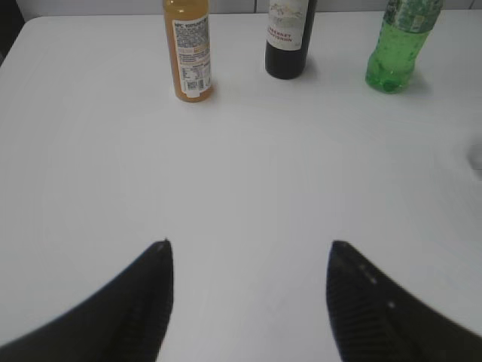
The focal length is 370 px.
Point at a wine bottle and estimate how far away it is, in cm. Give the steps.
Pixel: (291, 16)
Endpoints: (267, 37), (308, 40)
Apparent span = sqrt((308 - 267)^2 + (40 - 37)^2) = 41 px
Real span ≈ 5.6 cm
Depth = focal length * real span / apparent span = 370 * 5.6 / 41 = 50.5 cm
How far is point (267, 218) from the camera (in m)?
0.393
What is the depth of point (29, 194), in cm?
40.5
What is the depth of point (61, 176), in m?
0.421
